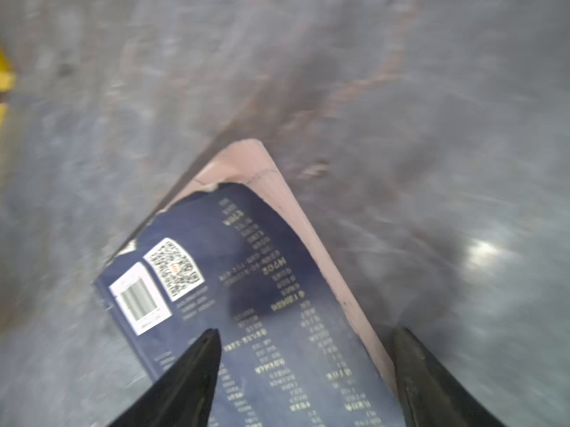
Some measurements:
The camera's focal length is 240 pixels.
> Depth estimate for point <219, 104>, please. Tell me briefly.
Somewhere near 10.1 cm.
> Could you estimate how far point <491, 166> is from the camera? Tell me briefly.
6.8 cm or so.
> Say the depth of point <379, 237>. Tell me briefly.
It's about 8.6 cm away.
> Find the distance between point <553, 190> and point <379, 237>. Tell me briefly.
5.1 cm
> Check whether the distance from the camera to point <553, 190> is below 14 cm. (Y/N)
Y
